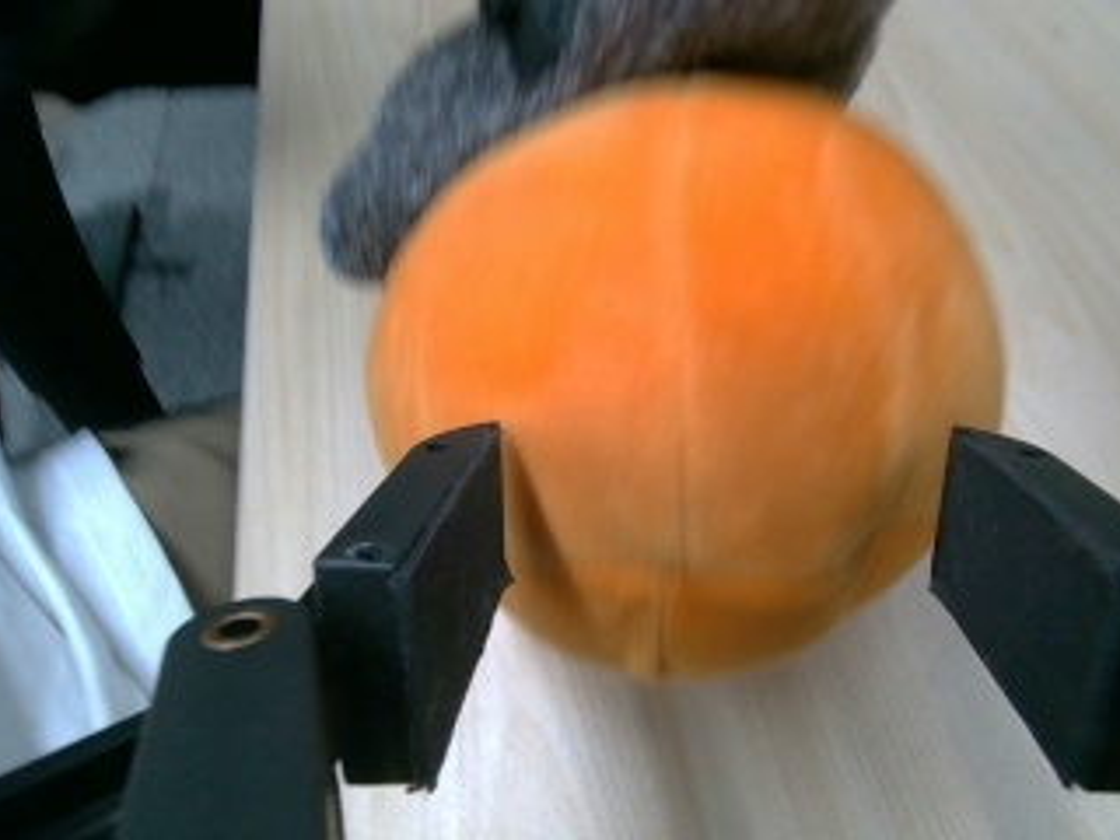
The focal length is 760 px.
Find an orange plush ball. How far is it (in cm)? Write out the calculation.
Pixel: (687, 292)
Edge pixels: (511, 140), (877, 591)
Span in pixels = sqrt((877 - 511)**2 + (591 - 140)**2) = 581 px
True span ~ 10.2 cm
Depth = focal length * true span / span in pixels = 760 * 10.2 / 581 = 13.3 cm
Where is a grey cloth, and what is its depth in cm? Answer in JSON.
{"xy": [463, 96], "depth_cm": 16.4}
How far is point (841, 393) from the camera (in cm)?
12.3
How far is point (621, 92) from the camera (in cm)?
14.2
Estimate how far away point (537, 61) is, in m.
0.149
